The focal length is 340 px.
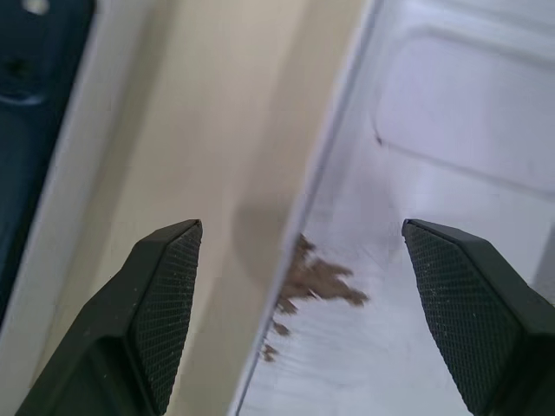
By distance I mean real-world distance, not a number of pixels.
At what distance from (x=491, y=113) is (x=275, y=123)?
65mm

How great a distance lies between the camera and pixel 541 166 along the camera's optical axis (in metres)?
0.100

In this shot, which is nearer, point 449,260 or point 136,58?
point 449,260

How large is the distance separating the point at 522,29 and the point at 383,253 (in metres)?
0.076

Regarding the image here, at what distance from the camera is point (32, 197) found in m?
0.102

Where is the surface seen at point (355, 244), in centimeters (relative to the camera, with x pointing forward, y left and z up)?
(10.4, -2.5, -1.1)

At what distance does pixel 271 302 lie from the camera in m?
0.106

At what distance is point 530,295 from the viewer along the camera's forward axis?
0.062 m

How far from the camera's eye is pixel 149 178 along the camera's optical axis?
0.373 feet

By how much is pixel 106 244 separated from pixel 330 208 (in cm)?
7.4

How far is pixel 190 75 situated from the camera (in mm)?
112

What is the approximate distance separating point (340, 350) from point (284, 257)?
3.3 centimetres

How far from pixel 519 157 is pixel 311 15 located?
7.7 cm

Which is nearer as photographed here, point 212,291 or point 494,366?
point 494,366

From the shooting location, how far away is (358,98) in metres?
0.104

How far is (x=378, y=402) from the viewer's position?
102mm

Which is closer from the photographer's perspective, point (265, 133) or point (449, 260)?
point (449, 260)

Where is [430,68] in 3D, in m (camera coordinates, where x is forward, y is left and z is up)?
(0.101, -0.047, 0.042)

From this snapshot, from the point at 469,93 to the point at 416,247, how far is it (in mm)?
49

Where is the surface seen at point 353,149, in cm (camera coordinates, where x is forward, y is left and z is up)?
(10.5, -2.5, 1.8)

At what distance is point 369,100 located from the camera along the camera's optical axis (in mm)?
103
